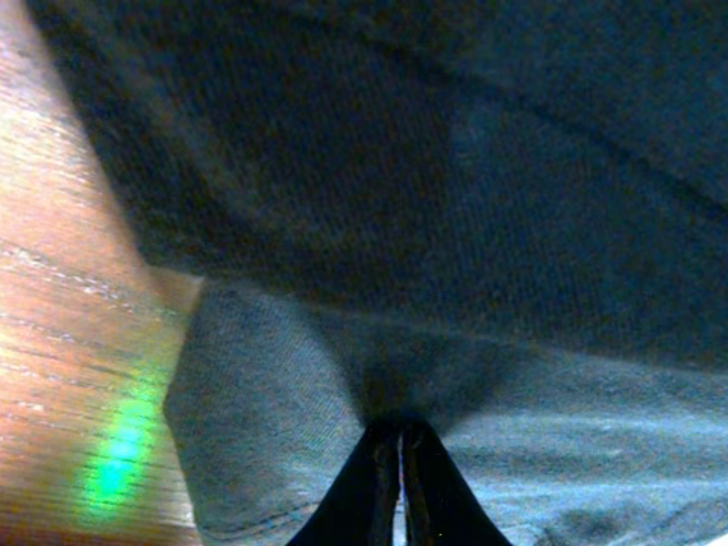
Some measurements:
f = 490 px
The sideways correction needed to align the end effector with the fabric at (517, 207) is 1.6 cm to the right.
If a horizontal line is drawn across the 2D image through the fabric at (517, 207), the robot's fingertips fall below it.
